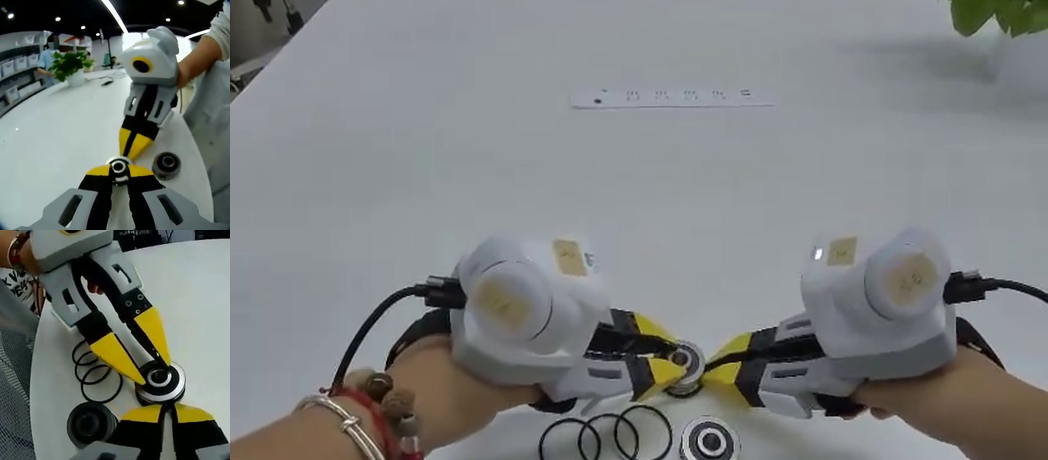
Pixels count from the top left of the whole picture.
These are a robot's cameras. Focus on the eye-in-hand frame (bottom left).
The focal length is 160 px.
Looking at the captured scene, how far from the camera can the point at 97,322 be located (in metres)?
0.125

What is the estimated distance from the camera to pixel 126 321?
13.9 cm

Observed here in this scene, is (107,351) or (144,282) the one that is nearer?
(107,351)

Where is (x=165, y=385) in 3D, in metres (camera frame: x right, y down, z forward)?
(0.037, 0.032, 0.118)

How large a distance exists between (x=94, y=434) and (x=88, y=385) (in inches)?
2.43

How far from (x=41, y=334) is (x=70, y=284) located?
16.2 cm

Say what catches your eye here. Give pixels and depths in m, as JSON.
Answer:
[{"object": "metal wheel", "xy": [163, 382], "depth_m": 0.121}]

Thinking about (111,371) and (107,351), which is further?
(111,371)

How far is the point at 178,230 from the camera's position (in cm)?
164.8

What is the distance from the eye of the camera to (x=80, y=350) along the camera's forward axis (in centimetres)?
20.6

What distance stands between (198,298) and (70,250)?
0.647 feet

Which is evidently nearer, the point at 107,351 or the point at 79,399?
the point at 107,351

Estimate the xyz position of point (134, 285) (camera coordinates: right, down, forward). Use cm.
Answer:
(1.5, -5.1, 13.3)

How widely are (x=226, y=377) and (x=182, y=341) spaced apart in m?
0.065

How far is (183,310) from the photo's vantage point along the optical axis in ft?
0.686

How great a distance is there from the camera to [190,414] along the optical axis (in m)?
0.084

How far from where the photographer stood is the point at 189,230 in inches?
59.90

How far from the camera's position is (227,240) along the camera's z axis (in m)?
0.528
